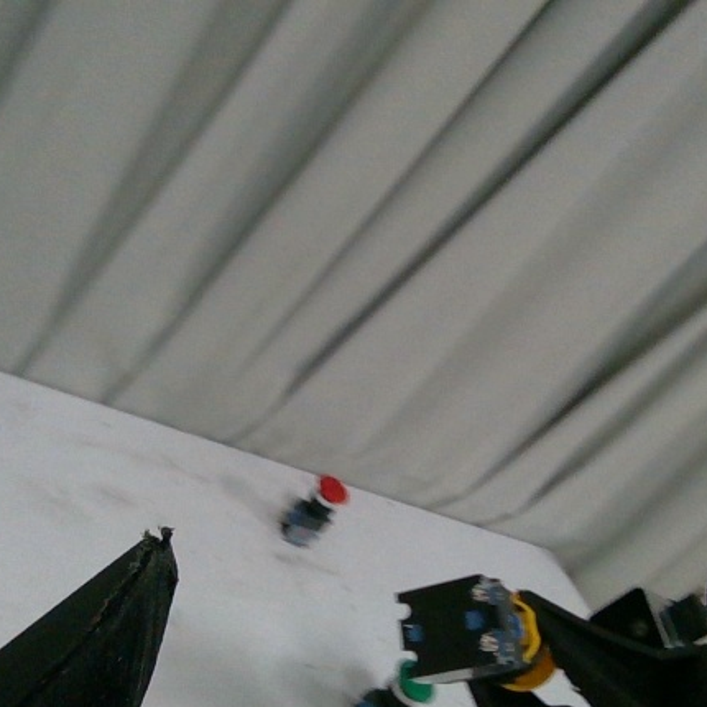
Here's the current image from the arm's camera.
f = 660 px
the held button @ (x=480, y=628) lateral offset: 1.2 inches right
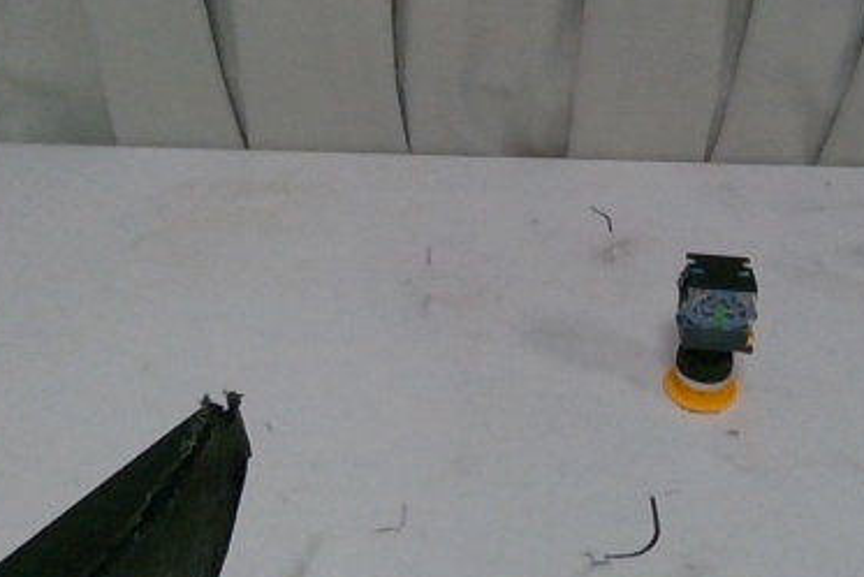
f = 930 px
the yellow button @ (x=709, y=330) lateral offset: 3.2 inches right
